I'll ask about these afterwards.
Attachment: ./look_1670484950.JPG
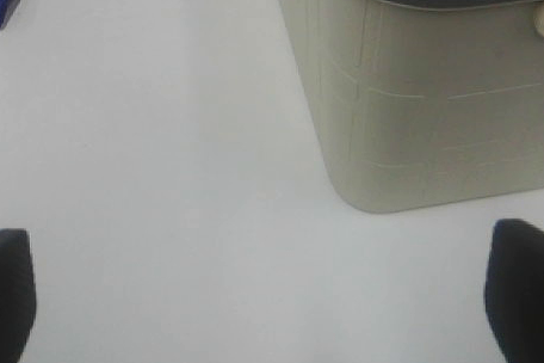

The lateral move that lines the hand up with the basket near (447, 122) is 10.4 cm right.
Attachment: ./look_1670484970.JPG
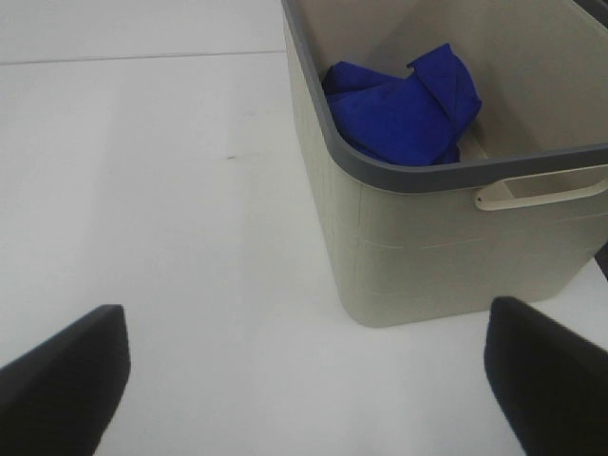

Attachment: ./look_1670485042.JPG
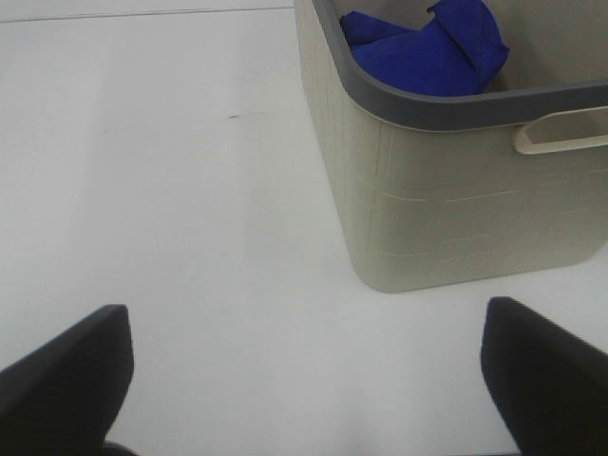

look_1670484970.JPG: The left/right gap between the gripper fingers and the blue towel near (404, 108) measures 11.1 cm right.
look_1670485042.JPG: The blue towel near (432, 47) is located 38.9 cm from the end effector's fingertips.
